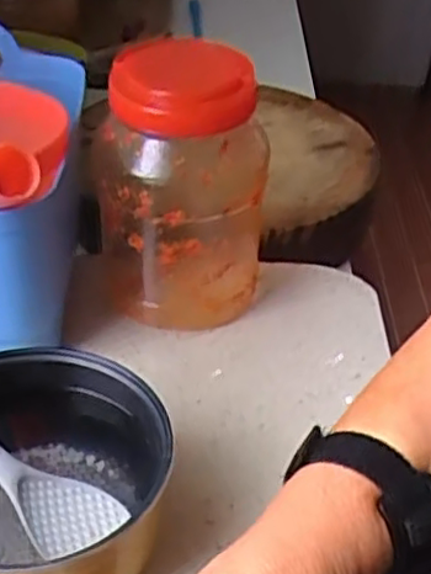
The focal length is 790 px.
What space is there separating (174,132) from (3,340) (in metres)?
0.222

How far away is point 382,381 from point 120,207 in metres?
0.363

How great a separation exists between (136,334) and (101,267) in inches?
3.65

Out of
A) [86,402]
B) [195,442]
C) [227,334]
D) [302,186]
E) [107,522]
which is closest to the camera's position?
[107,522]

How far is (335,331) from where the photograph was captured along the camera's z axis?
75.9 cm

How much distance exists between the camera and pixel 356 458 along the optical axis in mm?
349

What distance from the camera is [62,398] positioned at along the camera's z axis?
1.906 ft

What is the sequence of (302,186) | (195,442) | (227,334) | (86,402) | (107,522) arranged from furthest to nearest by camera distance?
(302,186)
(227,334)
(195,442)
(86,402)
(107,522)

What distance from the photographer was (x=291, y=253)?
867 mm

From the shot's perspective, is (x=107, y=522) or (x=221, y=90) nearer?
(x=107, y=522)

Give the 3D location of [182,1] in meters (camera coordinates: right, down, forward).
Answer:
(-0.063, -0.536, 1.611)

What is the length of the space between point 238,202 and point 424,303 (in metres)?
1.854

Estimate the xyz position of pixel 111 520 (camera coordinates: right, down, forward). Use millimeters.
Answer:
(-71, 158, 518)

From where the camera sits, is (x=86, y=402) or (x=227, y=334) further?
(x=227, y=334)

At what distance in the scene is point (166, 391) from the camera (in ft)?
2.263

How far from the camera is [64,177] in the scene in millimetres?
625

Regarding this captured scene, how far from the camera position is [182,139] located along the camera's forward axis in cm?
63.9

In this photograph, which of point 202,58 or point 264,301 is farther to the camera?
point 264,301

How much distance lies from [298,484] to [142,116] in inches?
15.18

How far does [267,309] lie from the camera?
778 mm

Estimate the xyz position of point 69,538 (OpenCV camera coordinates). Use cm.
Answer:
(-9.6, 16.5, 49.8)

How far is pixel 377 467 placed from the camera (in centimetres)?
34.5

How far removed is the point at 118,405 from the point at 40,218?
158mm
